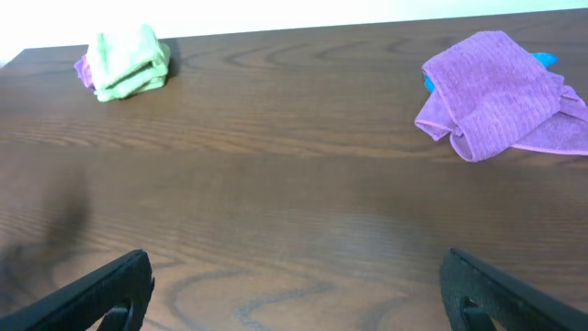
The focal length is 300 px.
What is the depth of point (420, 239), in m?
0.344
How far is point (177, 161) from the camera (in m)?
0.489
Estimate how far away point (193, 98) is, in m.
0.577
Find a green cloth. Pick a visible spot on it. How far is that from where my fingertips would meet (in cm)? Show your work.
Where the fingertips would meet: at (290, 273), depth ≈ 9.5 cm
Green cloth: at (127, 56), depth ≈ 59.5 cm
Ahead = object depth - fingertip depth = 59.5 - 9.5 = 50.0 cm
Right of the fingertips ≈ -33.0 cm
Down from the fingertips ≈ -25.1 cm
Straight-line distance = √(ahead² + right² + down²) = √(50.0² + (-33.0)² + (-25.1)²) = 65.0 cm
